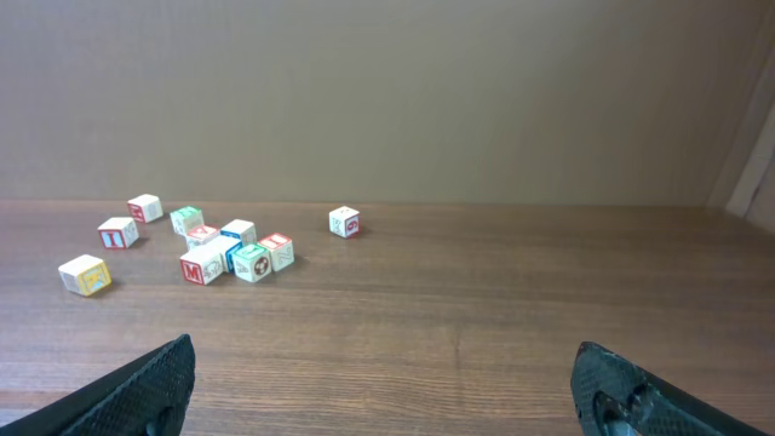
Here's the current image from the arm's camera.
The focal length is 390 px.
### Hey, how would you shift the pale wooden cube at (119, 235) so it ends up where the red drawing at (191, 270) is? Use the camera's left/right, up/down and forward/back. Use centimeters. No need to be exact.
right: 13, down: 4, back: 7

### Does the width of the yellow-sided cube at (85, 274) fall short of 1.9 cm? Yes or no?
No

### which direction does the yellow-sided cube at (85, 274) have to move sideways to be centered in the pic?
right

